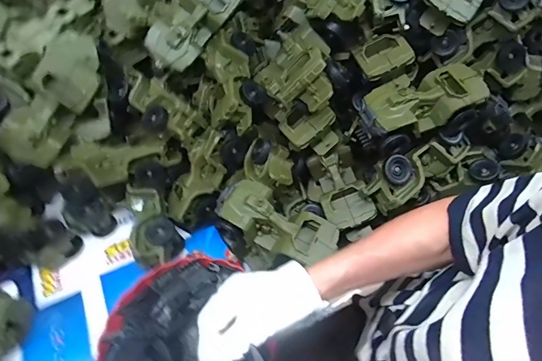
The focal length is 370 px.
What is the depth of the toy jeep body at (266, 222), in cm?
55.7
